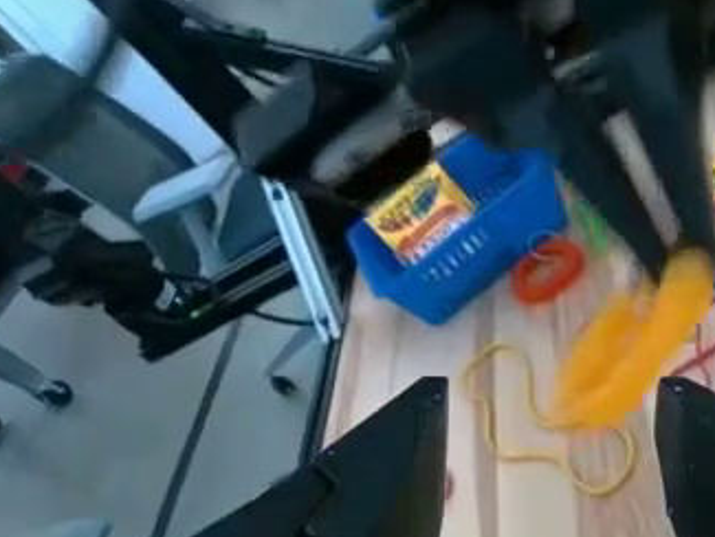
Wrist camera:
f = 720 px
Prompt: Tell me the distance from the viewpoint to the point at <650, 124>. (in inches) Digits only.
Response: 5.8

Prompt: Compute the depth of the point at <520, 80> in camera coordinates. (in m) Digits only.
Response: 0.160

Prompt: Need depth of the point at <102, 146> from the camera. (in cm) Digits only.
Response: 189.2

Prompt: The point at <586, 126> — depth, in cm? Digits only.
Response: 15.7

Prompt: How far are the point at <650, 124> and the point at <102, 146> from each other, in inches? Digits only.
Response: 74.4

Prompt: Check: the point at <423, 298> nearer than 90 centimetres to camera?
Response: Yes

